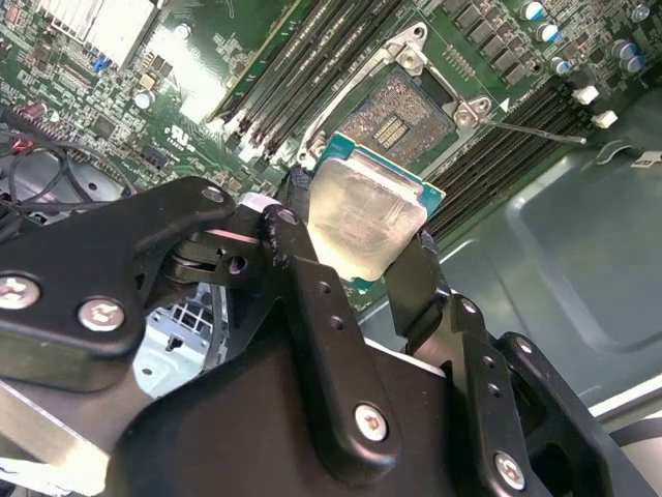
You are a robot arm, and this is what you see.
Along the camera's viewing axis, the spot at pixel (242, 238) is eleven centimetres out.
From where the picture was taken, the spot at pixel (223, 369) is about seven centimetres away.
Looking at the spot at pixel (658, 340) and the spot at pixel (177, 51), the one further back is the spot at pixel (177, 51).
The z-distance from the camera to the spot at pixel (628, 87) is twenty-three centimetres.
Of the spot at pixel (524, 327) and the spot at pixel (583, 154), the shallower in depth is the spot at pixel (524, 327).
